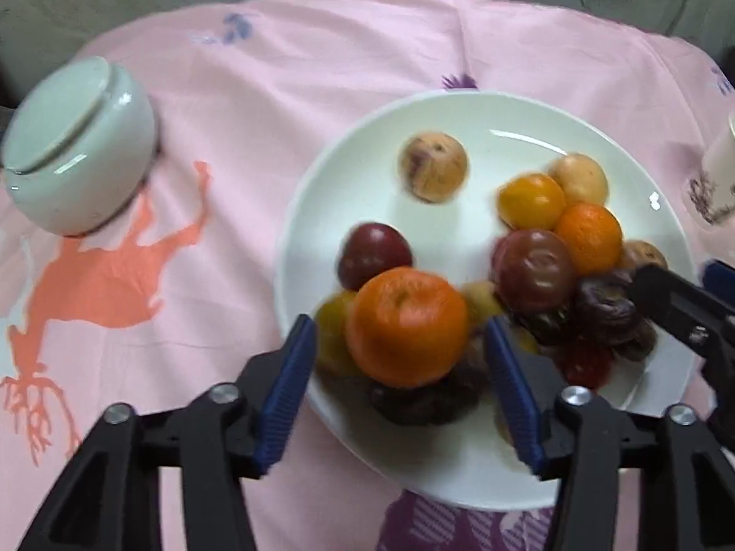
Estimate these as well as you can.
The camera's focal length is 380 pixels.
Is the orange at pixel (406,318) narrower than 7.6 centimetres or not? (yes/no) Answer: yes
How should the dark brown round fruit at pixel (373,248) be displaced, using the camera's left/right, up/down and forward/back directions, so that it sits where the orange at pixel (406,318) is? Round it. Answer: right by 1 centimetre, down by 2 centimetres and back by 5 centimetres
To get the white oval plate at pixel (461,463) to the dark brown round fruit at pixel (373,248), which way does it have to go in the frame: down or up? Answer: up
